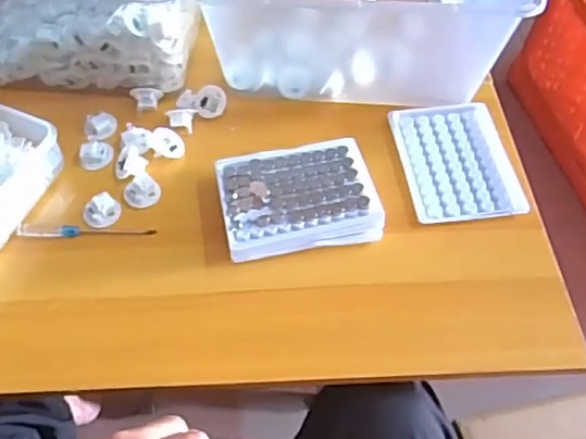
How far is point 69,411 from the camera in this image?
837mm

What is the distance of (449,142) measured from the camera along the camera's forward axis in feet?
1.92

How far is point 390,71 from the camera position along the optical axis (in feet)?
2.04

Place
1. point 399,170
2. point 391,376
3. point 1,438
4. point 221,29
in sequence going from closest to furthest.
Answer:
1. point 391,376
2. point 399,170
3. point 221,29
4. point 1,438

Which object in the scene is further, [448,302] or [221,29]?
[221,29]

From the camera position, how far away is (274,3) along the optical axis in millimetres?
663

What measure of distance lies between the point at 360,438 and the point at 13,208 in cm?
34.8

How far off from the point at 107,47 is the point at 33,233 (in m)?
0.18

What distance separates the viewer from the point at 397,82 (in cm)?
62.2

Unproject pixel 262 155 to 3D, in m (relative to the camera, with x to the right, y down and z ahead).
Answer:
(-0.028, -0.058, 0.545)

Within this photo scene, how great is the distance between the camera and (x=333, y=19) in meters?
0.65

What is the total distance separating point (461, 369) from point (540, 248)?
0.13 meters

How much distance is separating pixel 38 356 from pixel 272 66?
1.134 feet

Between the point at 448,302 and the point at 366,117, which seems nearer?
the point at 448,302

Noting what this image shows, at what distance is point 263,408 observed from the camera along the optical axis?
952 millimetres

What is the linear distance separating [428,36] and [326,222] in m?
0.26

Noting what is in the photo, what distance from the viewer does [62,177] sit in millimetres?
562

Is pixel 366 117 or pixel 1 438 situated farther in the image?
pixel 1 438

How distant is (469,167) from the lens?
1.868 ft

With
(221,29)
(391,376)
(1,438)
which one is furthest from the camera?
(1,438)

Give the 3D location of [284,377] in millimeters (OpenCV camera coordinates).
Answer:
(-8, 122, 490)

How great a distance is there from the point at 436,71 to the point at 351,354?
12.12 inches

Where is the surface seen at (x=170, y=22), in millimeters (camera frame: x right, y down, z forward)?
(-115, -184, 548)
